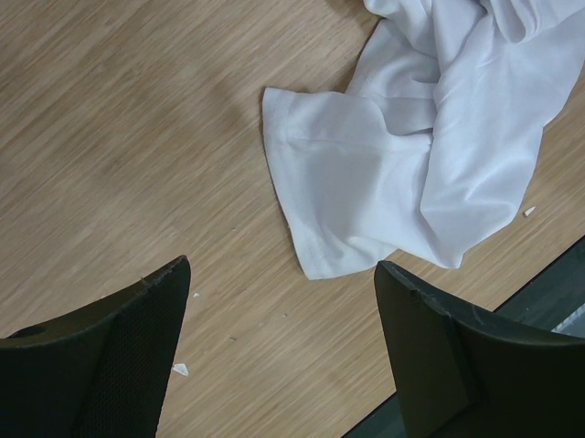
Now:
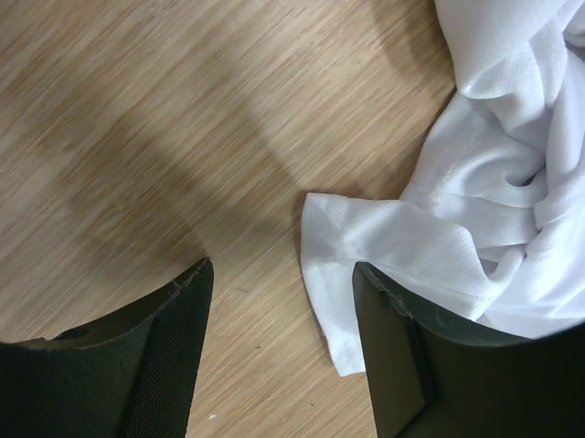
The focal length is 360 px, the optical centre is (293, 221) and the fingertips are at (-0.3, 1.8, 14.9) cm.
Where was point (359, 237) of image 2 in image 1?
[303, 120]
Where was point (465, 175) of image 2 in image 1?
[386, 81]
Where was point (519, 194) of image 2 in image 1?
[422, 88]
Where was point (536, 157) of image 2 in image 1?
[435, 64]
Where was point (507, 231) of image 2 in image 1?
[417, 117]
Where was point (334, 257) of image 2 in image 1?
[287, 139]
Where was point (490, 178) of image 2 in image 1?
[403, 80]
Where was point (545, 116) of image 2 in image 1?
[430, 25]
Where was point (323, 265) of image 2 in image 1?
[281, 149]
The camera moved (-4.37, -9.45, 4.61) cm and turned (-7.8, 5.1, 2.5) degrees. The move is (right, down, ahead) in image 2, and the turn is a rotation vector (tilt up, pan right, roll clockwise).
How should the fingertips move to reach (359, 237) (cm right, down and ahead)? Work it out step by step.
In image 1: (303, 120)
Lens distortion: small
Corrected for the turn = (303, 120) rotated by (7.8, -5.1, -2.5) degrees = (265, 65)
Shift in y = 65 - 237 = -172 px
Pixels from centre = 65 - 221 = -156 px
Depth = (focal length * move down - pixels from centre * move ahead) / shift = (360 * (-9.45) - (-156) * 4.61) / (-172) = (-3402 - (-719.16)) / (-172) = -2682.84 / (-172) = 15.6 cm
Right of the camera = (x - centre x) * depth / focal length = (359 - 293) * 15.6 / 360 = 2.9 cm
Down from the camera = (y - centre y) * depth / focal length = (237 - 221) * 15.6 / 360 = 0.7 cm
Offset = (right, down, depth) - fingertips = (2.9, 0.7, 15.6) - (-0.3, 1.8, 14.9) = (3.2, -1.1, 0.7) cm
Is that point where the fingertips would close? maybe
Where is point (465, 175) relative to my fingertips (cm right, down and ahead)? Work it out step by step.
In image 1: (386, 81)
Lens distortion: small
Corrected for the turn = (386, 81) rotated by (7.8, -5.1, -2.5) degrees = (350, 21)
Shift in y = 21 - 175 = -154 px
Pixels from centre = 21 - 221 = -200 px
Depth = (focal length * move down - pixels from centre * move ahead) / shift = (360 * (-9.45) - (-200) * 4.61) / (-154) = (-3402 - (-922)) / (-154) = -2480 / (-154) = 16.1 cm
Right of the camera = (x - centre x) * depth / focal length = (465 - 293) * 16.1 / 360 = 7.7 cm
Down from the camera = (y - centre y) * depth / focal length = (175 - 221) * 16.1 / 360 = -2.1 cm
Offset = (right, down, depth) - fingertips = (7.7, -2.1, 16.1) - (-0.3, 1.8, 14.9) = (8.0, -3.9, 1.2) cm
Is that point where the fingertips would close? no
